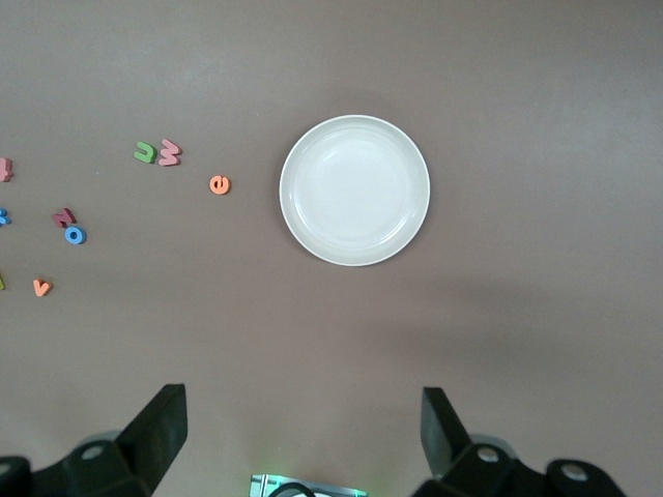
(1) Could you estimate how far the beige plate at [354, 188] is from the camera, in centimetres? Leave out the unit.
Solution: 54.7
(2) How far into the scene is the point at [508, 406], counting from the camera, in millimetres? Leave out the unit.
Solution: 614
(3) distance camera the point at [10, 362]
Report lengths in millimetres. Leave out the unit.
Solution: 628
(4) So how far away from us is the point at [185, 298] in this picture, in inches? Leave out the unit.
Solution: 23.4
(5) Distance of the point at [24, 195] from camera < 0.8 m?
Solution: yep
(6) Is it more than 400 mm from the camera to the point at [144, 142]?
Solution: yep
